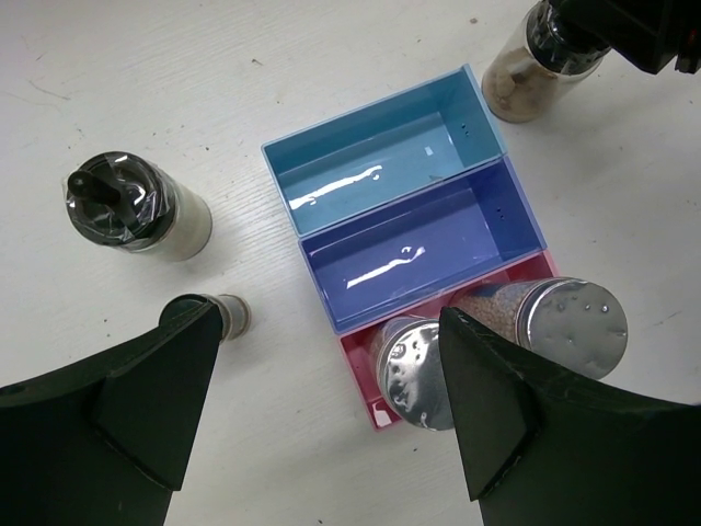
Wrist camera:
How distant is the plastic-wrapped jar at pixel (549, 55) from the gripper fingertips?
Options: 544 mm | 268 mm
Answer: 268 mm
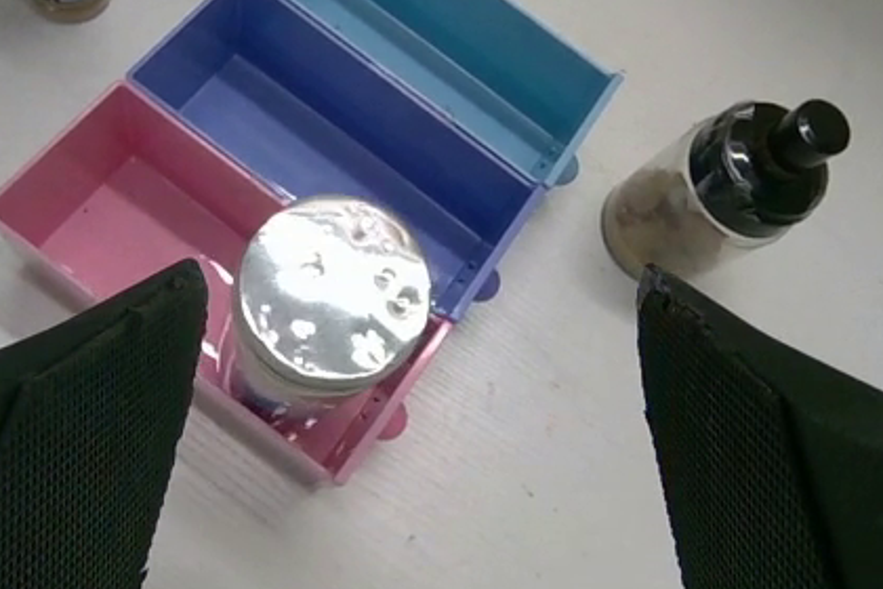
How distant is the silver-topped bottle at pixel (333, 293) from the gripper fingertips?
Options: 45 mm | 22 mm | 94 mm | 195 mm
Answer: 94 mm
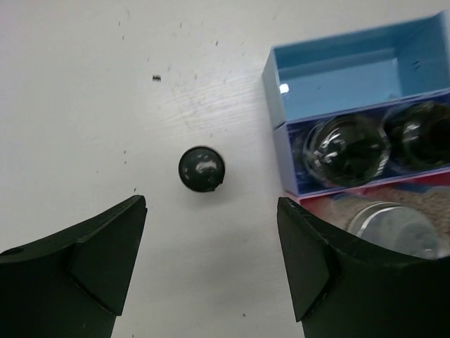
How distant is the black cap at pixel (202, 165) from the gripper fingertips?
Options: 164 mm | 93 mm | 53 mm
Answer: 93 mm
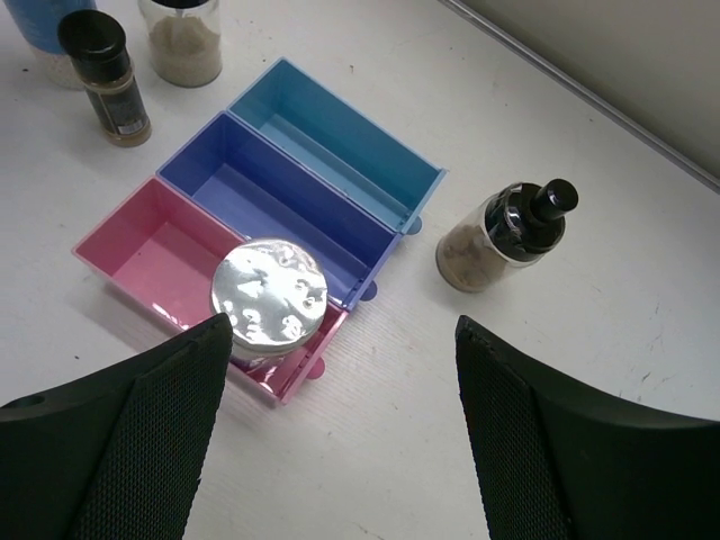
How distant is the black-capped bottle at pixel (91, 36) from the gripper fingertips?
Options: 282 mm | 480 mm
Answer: 282 mm
